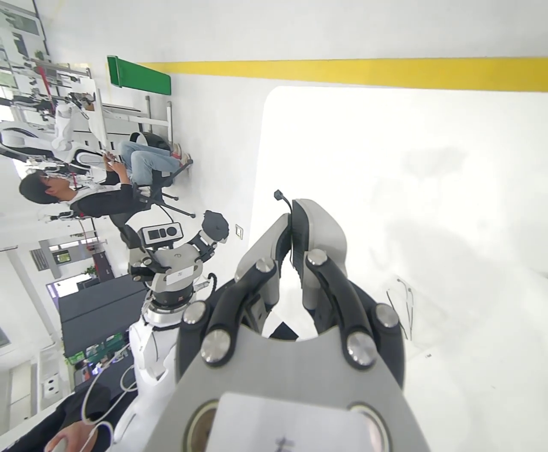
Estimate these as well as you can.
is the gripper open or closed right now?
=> closed, or nearly so
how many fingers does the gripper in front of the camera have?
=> It has two fingers.
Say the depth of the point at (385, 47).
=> Approximately 81.5 cm
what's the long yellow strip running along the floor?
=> a floor marking line
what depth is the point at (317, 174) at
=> Approximately 38.8 cm
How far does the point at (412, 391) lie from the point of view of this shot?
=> Approximately 34.6 cm
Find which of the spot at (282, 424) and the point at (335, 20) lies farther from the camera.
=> The point at (335, 20)
